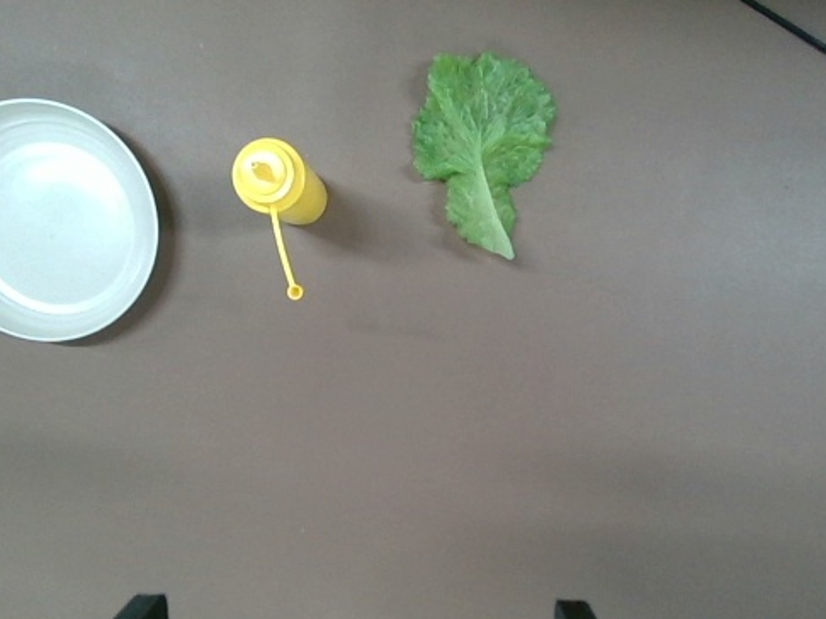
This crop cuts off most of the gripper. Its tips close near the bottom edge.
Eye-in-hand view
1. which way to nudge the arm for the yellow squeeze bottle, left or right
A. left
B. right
A
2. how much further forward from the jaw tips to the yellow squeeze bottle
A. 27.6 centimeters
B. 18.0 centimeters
A
